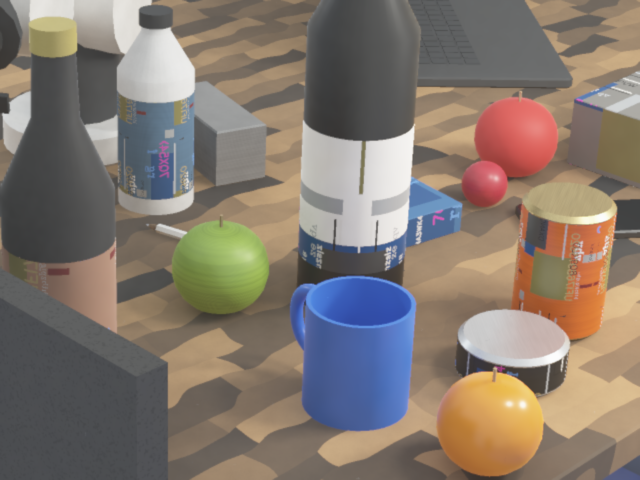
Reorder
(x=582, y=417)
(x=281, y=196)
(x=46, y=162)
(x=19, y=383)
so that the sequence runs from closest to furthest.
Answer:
1. (x=19, y=383)
2. (x=46, y=162)
3. (x=582, y=417)
4. (x=281, y=196)

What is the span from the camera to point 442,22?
2.007 meters

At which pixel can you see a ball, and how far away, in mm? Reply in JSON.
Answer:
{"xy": [484, 184], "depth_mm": 1539}

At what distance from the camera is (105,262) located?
111.7 centimetres

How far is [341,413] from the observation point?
1.203 metres

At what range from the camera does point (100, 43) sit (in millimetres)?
1566

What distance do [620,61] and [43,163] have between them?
3.371 ft

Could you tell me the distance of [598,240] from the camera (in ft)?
4.271

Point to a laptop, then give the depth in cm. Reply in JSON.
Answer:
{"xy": [485, 46], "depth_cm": 193.8}

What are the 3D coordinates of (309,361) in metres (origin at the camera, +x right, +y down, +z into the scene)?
(-0.008, 0.087, 1.207)

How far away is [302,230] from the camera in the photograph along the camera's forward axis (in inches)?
53.43

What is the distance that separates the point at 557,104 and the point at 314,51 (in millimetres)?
591

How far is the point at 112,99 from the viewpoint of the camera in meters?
1.623

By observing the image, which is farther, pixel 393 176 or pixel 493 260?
pixel 493 260

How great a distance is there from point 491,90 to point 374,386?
0.719 metres

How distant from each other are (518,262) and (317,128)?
19.4 cm

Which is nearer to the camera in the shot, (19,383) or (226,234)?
(19,383)

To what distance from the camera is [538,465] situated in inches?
46.36

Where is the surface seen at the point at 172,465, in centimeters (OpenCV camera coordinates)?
(-10.2, 15.5, 115.8)
